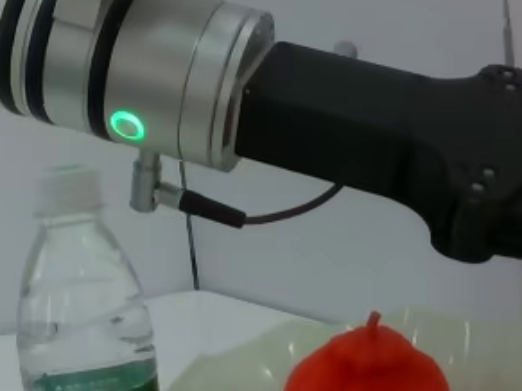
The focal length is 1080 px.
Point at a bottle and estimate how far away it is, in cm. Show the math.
Location: (87, 350)
Opposite edges: (22, 381), (155, 363)
Span in the image = √((155 − 22)² + (381 − 363)²) = 134 px
True span ≈ 5.9 cm
Distance from the camera = focal length × true span ÷ span in the image = 1080 × 5.9 ÷ 134 = 47.6 cm
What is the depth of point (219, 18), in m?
0.384
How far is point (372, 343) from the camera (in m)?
0.535
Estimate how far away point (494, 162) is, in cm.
36.9
